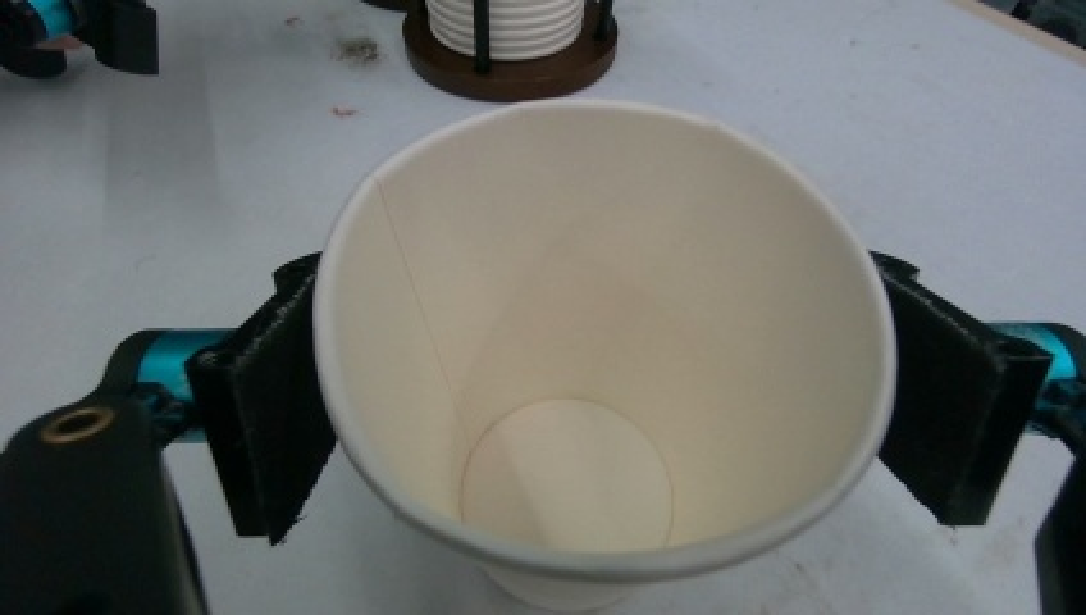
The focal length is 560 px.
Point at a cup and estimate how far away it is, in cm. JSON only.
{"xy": [603, 347], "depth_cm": 13.0}
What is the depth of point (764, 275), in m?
0.093
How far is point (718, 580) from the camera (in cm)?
12.8
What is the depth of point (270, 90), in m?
0.256
